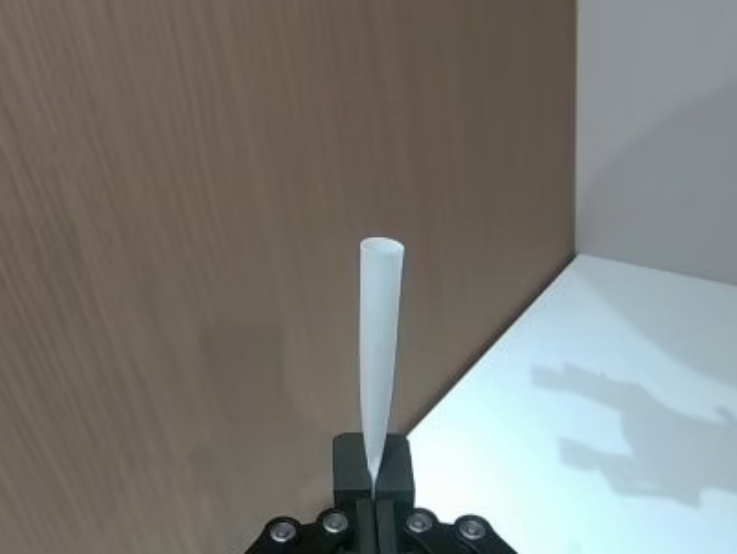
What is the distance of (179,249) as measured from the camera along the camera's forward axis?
0.393 m

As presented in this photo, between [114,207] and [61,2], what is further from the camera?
[114,207]

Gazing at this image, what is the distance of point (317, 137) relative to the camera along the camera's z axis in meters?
0.463

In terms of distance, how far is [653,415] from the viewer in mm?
621

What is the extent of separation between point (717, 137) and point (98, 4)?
60.0 cm

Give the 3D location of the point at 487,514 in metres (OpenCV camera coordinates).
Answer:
(0.091, 0.181, 0.549)

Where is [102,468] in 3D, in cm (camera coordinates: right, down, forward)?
(-14.4, 10.4, 38.3)

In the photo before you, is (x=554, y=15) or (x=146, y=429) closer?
(x=146, y=429)

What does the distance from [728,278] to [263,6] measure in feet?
1.959

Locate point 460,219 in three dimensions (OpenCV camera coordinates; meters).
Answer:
(0.079, -0.049, 0.634)

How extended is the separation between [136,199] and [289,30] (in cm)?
13.9

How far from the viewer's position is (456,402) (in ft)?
2.177

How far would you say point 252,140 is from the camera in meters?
0.419

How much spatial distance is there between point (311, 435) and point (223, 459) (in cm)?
8.7

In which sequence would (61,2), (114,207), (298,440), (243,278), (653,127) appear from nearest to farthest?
1. (61,2)
2. (114,207)
3. (243,278)
4. (298,440)
5. (653,127)

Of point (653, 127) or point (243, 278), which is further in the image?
point (653, 127)

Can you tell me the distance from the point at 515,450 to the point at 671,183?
0.346m

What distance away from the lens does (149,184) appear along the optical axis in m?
0.369

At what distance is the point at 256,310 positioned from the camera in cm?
45.4

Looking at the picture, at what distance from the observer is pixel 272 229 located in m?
0.449

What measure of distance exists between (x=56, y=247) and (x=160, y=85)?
9.6 centimetres

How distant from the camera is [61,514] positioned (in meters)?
0.368

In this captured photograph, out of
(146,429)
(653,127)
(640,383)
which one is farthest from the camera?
(653,127)
